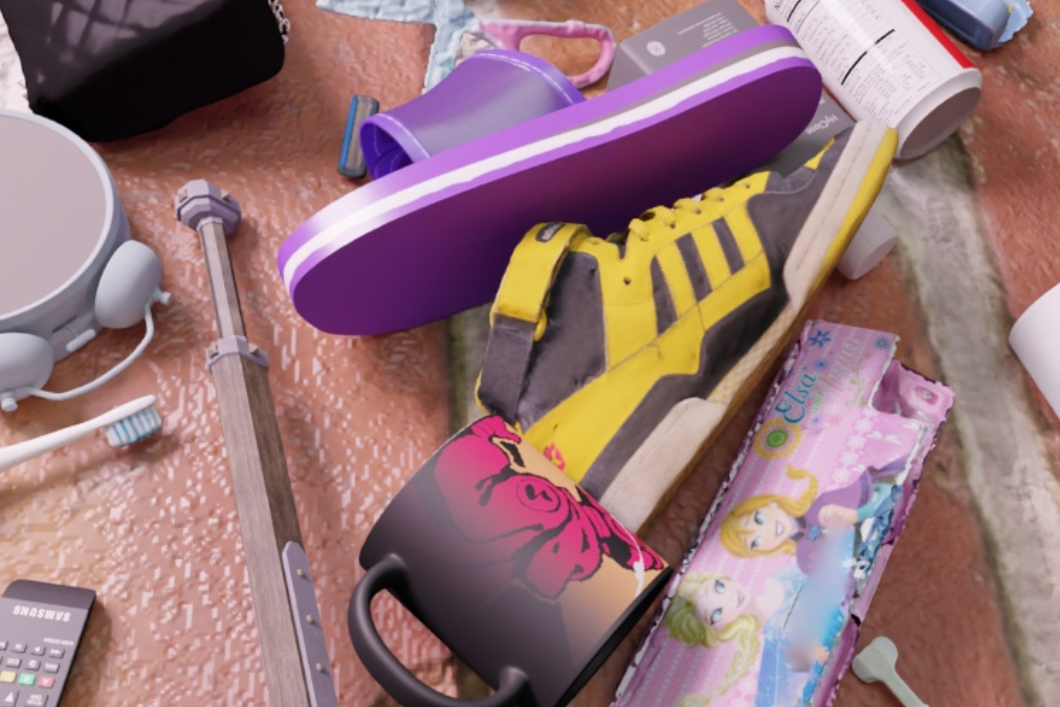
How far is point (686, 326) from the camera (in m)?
0.57
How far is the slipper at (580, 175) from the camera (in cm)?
62.1
